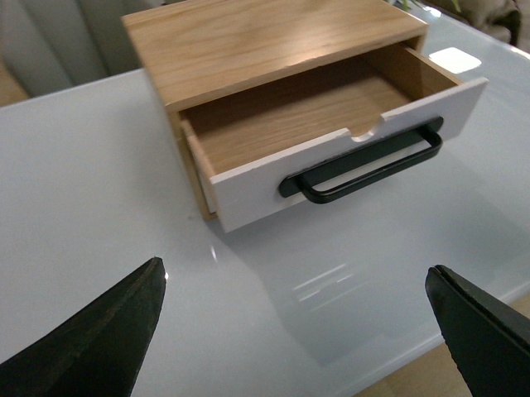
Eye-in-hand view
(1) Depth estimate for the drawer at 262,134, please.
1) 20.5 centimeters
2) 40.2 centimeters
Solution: 2
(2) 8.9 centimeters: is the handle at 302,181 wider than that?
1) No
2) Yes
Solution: 1
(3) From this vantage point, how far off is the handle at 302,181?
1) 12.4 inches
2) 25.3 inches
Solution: 1
